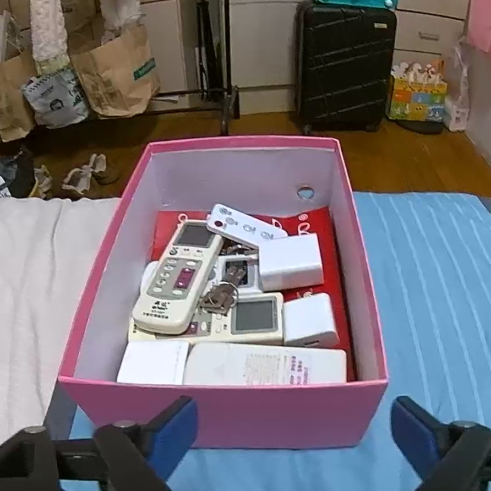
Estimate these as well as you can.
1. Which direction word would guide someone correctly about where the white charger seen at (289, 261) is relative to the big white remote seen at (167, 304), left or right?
Right.
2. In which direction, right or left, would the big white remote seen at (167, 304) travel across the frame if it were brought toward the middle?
Right.
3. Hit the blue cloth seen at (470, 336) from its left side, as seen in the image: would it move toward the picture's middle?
No.
